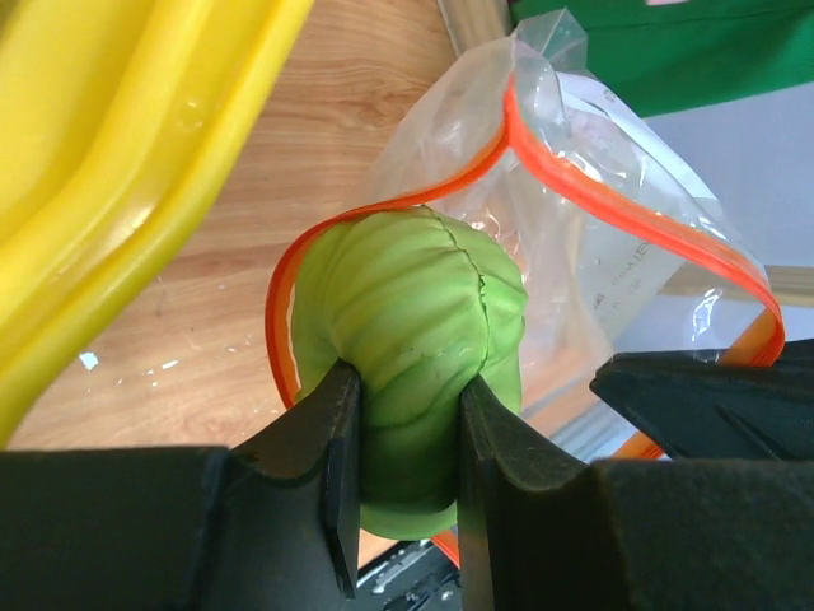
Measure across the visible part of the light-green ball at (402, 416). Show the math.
Physical span: about 8.4 cm
Edges: (395, 538), (415, 208)
Span in the image = sqrt((415 - 395)^2 + (538 - 208)^2) = 331 px
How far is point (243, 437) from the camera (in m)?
0.323
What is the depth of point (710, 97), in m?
0.282
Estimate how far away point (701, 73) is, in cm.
28.1
